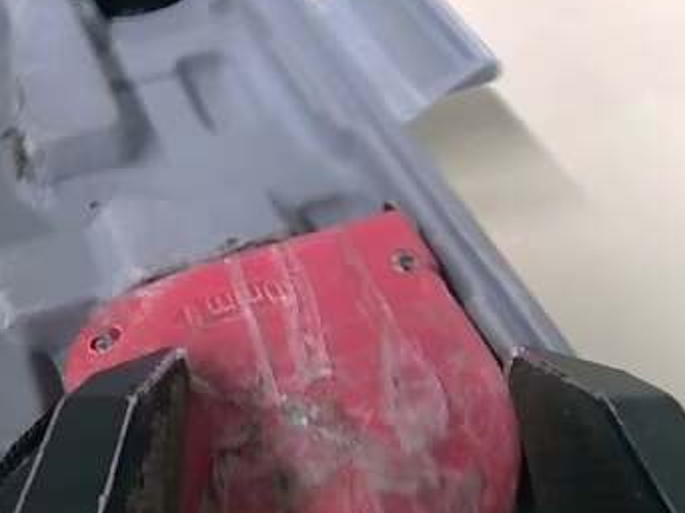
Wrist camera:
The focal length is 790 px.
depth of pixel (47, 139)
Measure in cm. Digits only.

14.0

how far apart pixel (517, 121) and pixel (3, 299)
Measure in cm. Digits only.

11.0

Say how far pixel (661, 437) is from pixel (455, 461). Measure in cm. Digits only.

3.2

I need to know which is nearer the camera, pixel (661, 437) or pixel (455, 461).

pixel (661, 437)

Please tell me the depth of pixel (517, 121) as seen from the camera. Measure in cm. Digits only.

17.1

